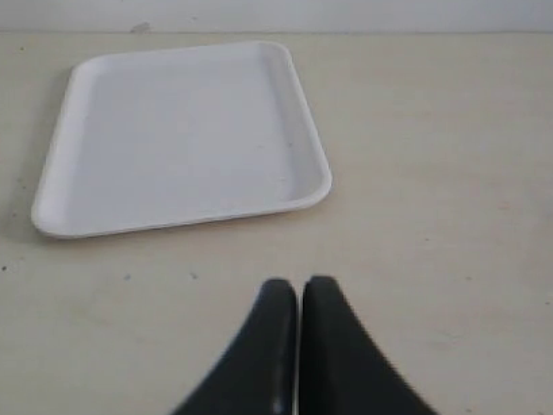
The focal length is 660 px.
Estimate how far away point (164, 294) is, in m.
0.381
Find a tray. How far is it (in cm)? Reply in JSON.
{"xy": [185, 135], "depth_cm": 52.0}
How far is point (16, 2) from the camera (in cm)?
68.3
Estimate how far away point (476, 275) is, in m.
0.387
